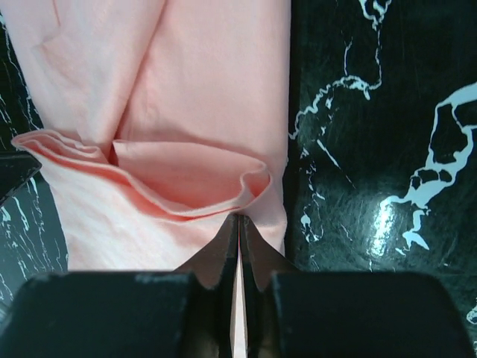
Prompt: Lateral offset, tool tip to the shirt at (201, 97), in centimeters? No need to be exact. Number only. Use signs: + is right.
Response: -2

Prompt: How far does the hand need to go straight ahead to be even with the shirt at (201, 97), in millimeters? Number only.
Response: 62

